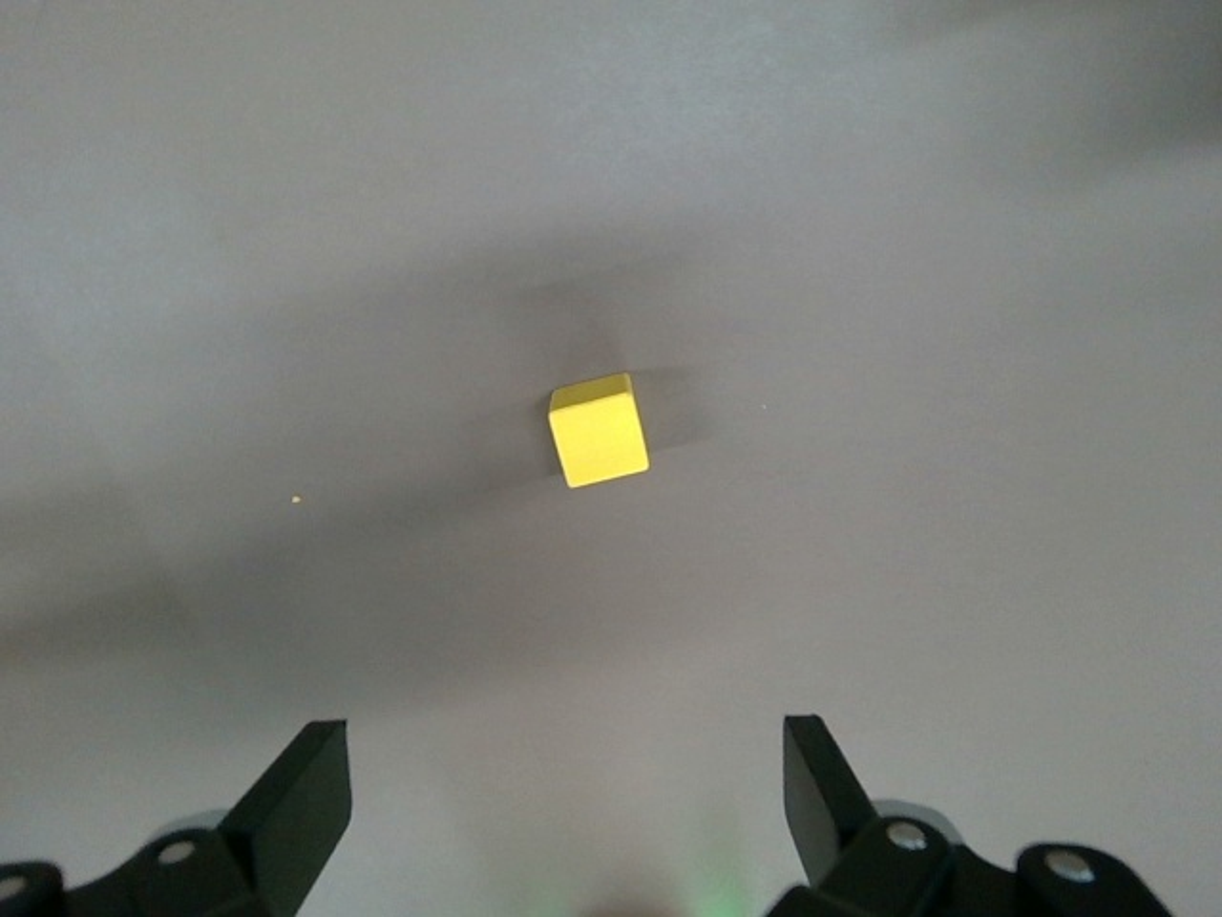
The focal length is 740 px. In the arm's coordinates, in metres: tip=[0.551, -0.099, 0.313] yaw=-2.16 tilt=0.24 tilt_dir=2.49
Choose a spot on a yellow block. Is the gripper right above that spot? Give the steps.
Yellow block: at (596, 421)
Spot straight below the gripper: (599, 400)
Offset right in the image: about -0.001 m
Offset up in the image: about -0.011 m
Image right, in the arm's axes = (cos(yaw), sin(yaw)) = (cos(-2.16), sin(-2.16)) = (-0.556, -0.831)
Image up, in the arm's axes = (-sin(yaw), cos(yaw)) = (0.831, -0.556)
Move = offset right * image right + offset up * image up = -0.001 * (-0.556, -0.831) + (-0.011) * (0.831, -0.556) = (-0.009, 0.007) m
New position = tip + move = (0.551, -0.099) + (-0.009, 0.007) = (0.542, -0.092) m
Length of the move = sqrt((-0.009)^2 + 0.007^2) = 0.011 m
Lined up (within 0.02 m)? 0.011 < 0.02, so yes
